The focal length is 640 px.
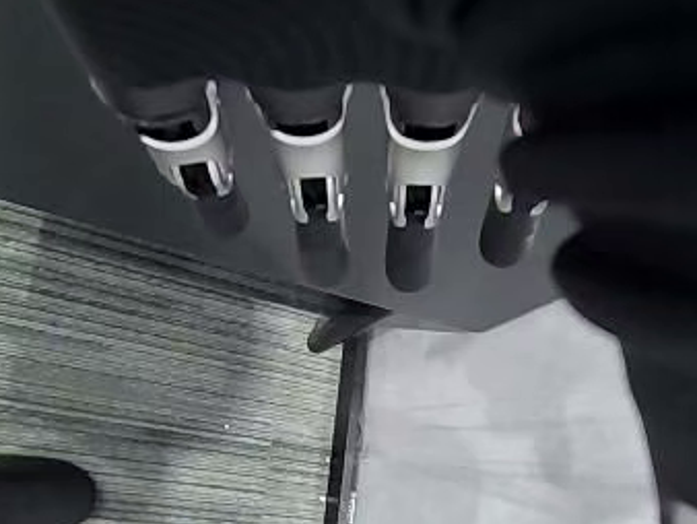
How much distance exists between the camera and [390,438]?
2.167 feet

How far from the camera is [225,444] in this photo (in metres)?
0.673

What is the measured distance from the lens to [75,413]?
24.83 inches

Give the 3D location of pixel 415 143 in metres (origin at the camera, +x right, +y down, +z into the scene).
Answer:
(0.014, -0.024, 0.143)

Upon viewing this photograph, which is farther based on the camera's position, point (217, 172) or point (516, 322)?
point (516, 322)

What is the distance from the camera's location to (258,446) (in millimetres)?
686

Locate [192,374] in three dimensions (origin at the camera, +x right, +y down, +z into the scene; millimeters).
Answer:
(-166, 120, 686)

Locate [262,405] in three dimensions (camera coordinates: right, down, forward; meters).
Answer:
(-0.095, 0.158, 0.703)

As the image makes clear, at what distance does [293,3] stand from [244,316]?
26.46 inches

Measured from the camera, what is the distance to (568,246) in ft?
0.226

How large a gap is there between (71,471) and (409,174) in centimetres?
54.5

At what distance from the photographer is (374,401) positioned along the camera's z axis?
718 mm

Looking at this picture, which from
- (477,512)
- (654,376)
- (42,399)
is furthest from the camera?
(42,399)

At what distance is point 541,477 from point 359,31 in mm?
426

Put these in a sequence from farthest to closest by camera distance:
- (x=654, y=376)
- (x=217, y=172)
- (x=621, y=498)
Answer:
1. (x=621, y=498)
2. (x=217, y=172)
3. (x=654, y=376)

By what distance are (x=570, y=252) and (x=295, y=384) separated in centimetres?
67.7

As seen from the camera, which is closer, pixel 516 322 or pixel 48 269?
pixel 516 322

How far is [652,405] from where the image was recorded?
0.062 metres

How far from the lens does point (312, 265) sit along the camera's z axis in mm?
185

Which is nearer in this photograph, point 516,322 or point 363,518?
point 516,322

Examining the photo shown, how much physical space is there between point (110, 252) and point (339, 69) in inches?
26.19

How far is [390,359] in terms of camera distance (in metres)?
0.710

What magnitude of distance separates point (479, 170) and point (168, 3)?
243mm
